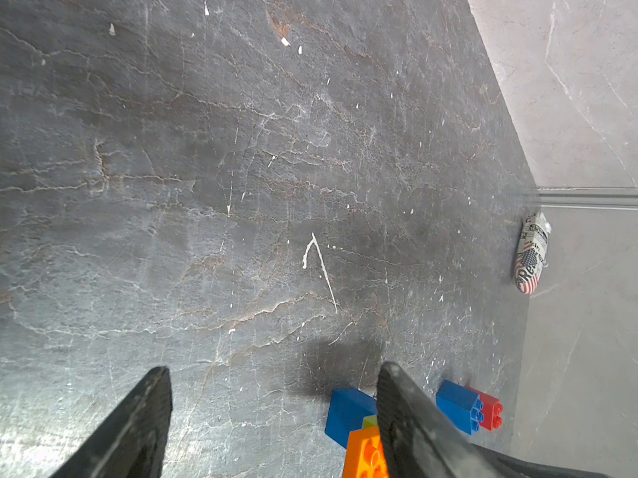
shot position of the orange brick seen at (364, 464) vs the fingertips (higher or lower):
lower
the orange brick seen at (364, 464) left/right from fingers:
5.3 cm right
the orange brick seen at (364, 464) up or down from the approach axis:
down
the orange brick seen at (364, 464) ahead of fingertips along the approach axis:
3.9 cm
